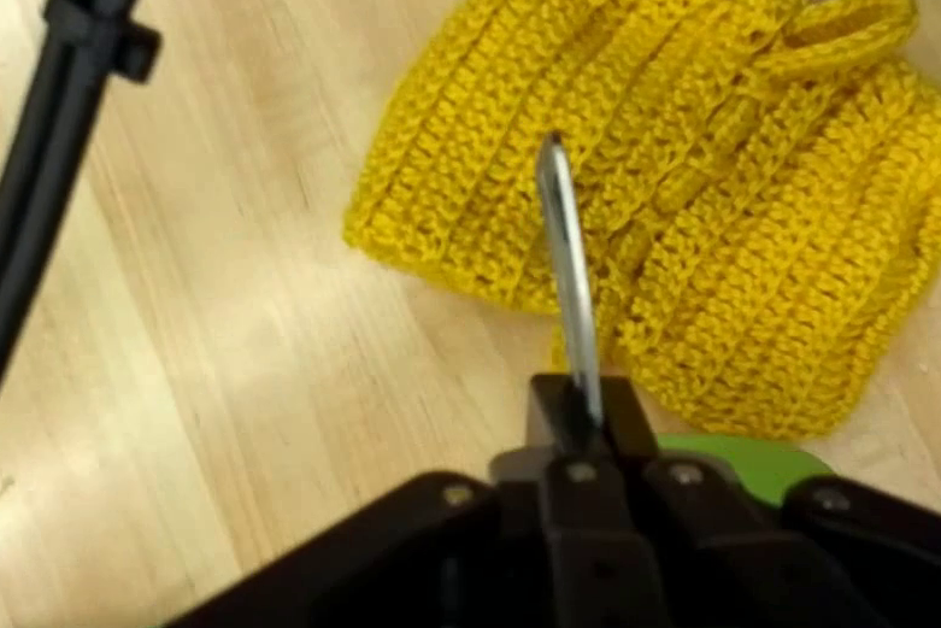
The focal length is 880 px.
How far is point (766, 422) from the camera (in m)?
0.315
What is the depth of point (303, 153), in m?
0.358
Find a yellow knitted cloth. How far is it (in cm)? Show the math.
Pixel: (788, 175)
Endpoints: (449, 20), (934, 274)
Apparent span = √((934 − 449)² + (274 − 20)²) = 547 px
Actual span ≈ 19.0 cm
Distance from the camera = focal length × actual span / apparent span = 880 × 19.0 / 547 = 30.6 cm
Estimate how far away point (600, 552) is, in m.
0.101
